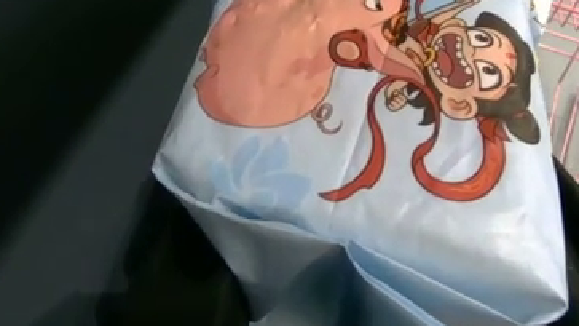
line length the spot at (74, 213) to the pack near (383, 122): 15.2 centimetres.
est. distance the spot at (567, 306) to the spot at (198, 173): 6.0 centimetres.
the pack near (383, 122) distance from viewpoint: 8.4 centimetres.
